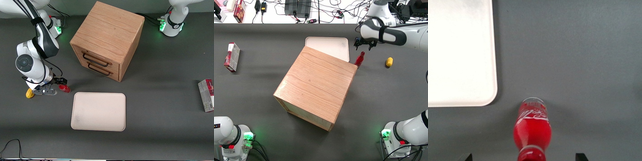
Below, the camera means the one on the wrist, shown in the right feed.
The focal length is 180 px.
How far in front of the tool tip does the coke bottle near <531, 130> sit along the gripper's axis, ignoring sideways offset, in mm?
about 54 mm
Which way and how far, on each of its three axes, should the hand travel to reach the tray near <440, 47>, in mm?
left by 155 mm, up by 120 mm, forward by 169 mm
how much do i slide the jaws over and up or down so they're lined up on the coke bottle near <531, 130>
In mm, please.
right by 8 mm, up by 6 mm
